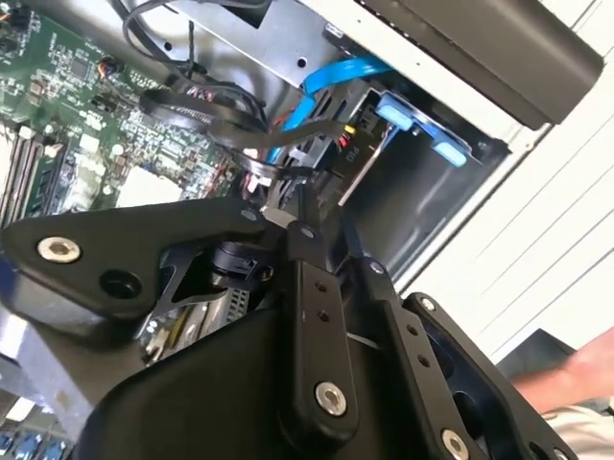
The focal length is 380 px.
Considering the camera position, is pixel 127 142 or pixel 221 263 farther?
pixel 127 142

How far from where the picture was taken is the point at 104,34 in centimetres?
28.6

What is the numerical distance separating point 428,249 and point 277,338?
5.20 inches

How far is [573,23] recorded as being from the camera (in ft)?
0.932

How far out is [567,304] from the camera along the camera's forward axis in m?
0.422

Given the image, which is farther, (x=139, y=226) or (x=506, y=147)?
(x=506, y=147)

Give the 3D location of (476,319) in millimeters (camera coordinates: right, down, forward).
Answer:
(193, 104, 428)

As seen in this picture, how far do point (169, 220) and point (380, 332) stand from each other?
5.8 cm

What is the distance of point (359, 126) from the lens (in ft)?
0.578

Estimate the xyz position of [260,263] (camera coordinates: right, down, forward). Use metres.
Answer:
(-0.013, 0.010, 0.108)

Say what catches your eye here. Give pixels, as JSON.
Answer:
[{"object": "blue flat wire", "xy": [336, 80]}, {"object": "black wire connector", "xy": [280, 176]}]

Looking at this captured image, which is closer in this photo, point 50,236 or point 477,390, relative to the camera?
point 50,236

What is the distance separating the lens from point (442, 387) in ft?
0.258

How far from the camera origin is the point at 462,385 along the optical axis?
3.86 inches

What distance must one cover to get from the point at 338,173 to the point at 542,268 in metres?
0.319

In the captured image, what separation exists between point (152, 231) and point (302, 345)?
42 millimetres

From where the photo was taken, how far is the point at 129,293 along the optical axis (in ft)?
0.234

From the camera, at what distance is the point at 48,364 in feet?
0.208
